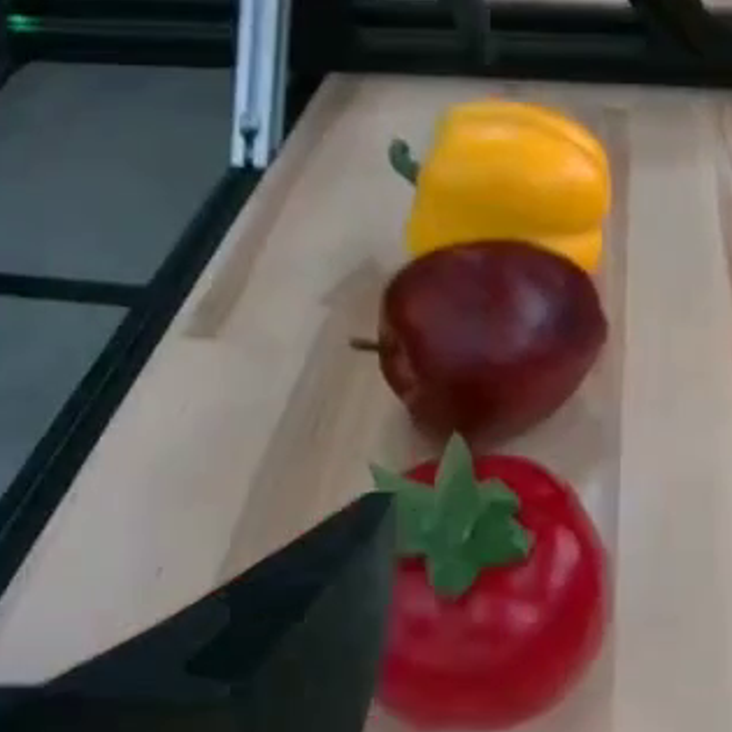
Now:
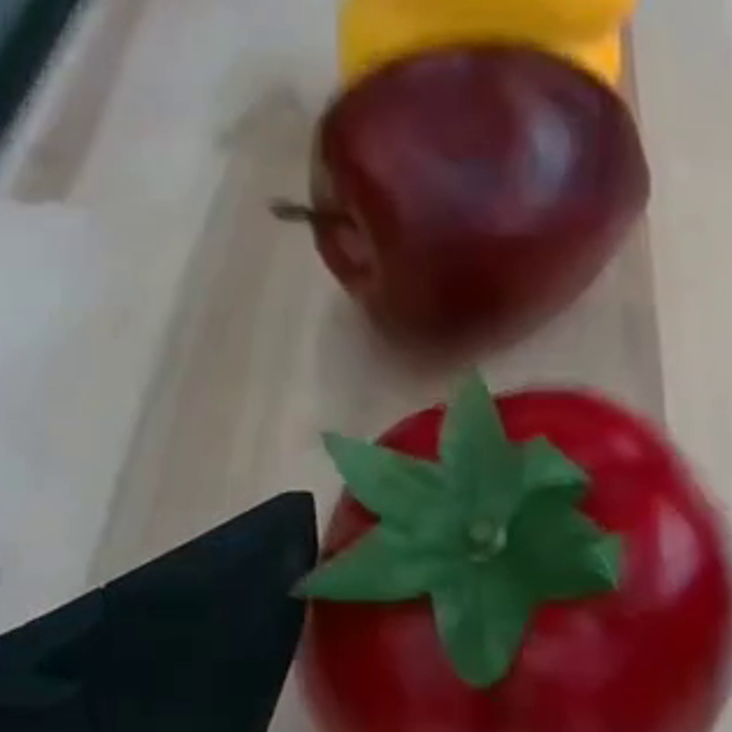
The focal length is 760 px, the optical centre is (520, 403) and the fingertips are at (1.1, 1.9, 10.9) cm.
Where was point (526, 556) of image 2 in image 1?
[480, 539]
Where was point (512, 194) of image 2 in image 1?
[504, 338]
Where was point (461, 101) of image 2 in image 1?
[471, 281]
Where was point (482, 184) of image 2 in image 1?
[482, 332]
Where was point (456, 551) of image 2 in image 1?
[442, 535]
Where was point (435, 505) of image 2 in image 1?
[431, 510]
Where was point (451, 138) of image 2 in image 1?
[464, 303]
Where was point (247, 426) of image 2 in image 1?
[326, 486]
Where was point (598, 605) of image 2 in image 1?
[519, 569]
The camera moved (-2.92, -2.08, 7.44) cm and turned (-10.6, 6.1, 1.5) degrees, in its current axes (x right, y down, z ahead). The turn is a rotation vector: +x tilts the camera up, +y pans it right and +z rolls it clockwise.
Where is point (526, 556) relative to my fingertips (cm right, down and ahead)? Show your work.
Same point in image 1: (480, 539)
Lens distortion: small
Without the rotation = (480, 539) rotated by (10.6, -6.1, -1.5) degrees = (401, 400)
Parallax in y = 400 - 556 = -156 px
Pixels from centre = 400 - 403 = -3 px
Depth = (focal length * move down - pixels from centre * move ahead) / parallax = (760 * (-2.08) - (-3) * 7.44) / (-156) = (-1580.8 - (-22.32)) / (-156) = -1558.48 / (-156) = 10.0 cm
Right of the camera = (x - centre x) * depth / focal length = (526 - 520) * 10.0 / 760 = 0.1 cm
Down from the camera = (y - centre y) * depth / focal length = (556 - 403) * 10.0 / 760 = 2.0 cm
Offset = (right, down, depth) - fingertips = (0.1, 2.0, 10.0) - (1.1, 1.9, 10.9) = (-1.0, 0.1, -0.9) cm
Between the fingers? yes
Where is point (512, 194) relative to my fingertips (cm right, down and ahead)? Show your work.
Same point in image 1: (504, 338)
Lens distortion: small
Without the rotation = (504, 338) rotated by (10.6, -6.1, -1.5) degrees = (417, 193)
Parallax in x = 417 - 512 = -95 px
Pixels from centre = 417 - 520 = -103 px
Depth = (focal length * move right - pixels from centre * move ahead) / parallax = (760 * (-2.92) - (-103) * 7.44) / (-95) = (-2219.2 - (-766.32)) / (-95) = -1452.88 / (-95) = 15.3 cm
Right of the camera = (x - centre x) * depth / focal length = (512 - 520) * 15.3 / 760 = -0.2 cm
Down from the camera = (y - centre y) * depth / focal length = (194 - 403) * 15.3 / 760 = -4.2 cm
Offset = (right, down, depth) - fingertips = (-0.2, -4.2, 15.3) - (1.1, 1.9, 10.9) = (-1.3, -6.1, 4.4) cm
Between the fingers? no
